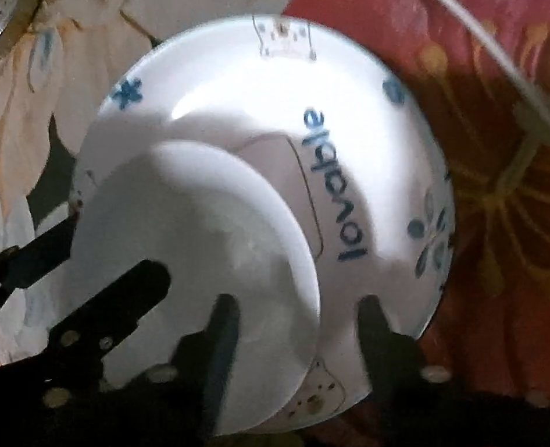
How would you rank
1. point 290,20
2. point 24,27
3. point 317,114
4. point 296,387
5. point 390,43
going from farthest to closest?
point 24,27 > point 390,43 > point 317,114 > point 290,20 > point 296,387

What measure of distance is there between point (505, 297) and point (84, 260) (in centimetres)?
20.8

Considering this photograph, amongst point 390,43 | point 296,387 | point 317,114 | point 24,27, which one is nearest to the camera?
point 296,387

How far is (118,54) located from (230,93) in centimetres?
13.8

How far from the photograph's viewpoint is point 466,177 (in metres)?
0.169

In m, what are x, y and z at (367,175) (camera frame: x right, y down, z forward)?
(0.040, -0.021, 0.150)

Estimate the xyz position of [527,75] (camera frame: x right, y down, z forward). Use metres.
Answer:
(0.148, -0.088, 0.159)

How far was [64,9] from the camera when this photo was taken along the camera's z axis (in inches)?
10.30

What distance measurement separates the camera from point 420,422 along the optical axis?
0.213ft

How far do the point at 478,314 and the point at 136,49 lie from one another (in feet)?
0.938

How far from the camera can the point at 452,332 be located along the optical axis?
0.170 metres

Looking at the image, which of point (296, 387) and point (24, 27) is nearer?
point (296, 387)

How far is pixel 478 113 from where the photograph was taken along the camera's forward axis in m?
0.168

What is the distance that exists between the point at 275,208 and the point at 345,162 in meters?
0.055

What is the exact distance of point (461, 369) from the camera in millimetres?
167

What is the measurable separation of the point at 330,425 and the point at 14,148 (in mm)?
351

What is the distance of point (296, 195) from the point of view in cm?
16.3

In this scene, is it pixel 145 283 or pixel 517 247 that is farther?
pixel 517 247

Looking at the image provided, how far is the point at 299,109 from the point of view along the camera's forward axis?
161mm

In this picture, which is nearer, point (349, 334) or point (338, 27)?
point (349, 334)

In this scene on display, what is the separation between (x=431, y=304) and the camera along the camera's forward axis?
113mm

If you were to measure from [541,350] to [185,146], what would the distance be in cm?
20.9

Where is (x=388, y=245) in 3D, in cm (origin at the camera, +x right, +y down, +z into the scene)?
(4.8, 0.9, 14.5)
